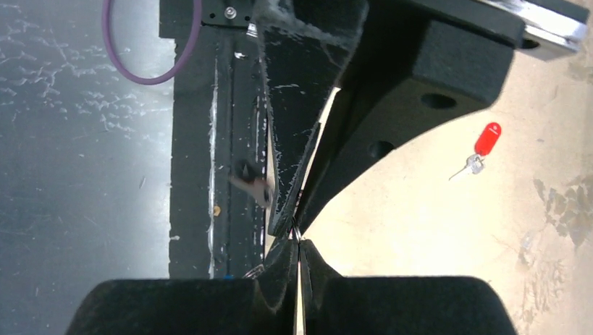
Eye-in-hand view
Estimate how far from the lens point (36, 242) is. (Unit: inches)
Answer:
14.4
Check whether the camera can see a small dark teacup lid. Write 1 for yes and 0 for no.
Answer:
0
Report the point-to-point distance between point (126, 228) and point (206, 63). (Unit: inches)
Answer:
8.6
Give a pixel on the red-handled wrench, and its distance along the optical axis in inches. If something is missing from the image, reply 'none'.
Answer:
none
